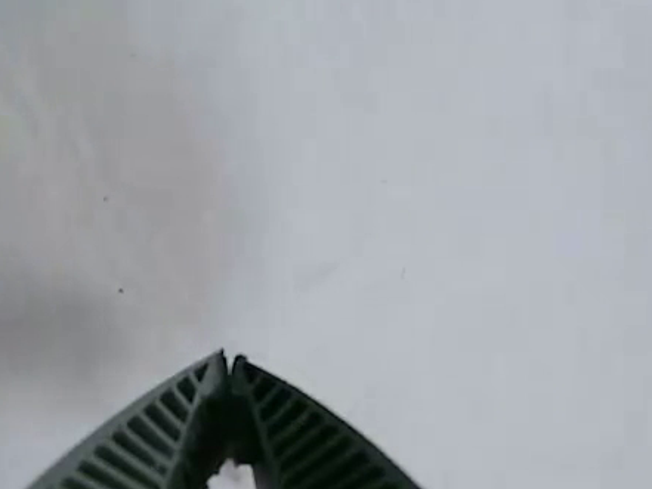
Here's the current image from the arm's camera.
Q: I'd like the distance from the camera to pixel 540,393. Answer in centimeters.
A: about 17.5 cm
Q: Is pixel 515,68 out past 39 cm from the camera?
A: nope
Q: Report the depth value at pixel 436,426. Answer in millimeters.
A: about 160 mm
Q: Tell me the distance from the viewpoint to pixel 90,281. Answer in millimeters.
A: about 127 mm
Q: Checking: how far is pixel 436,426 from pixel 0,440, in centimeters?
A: about 9.6 cm
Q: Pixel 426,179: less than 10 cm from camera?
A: nope
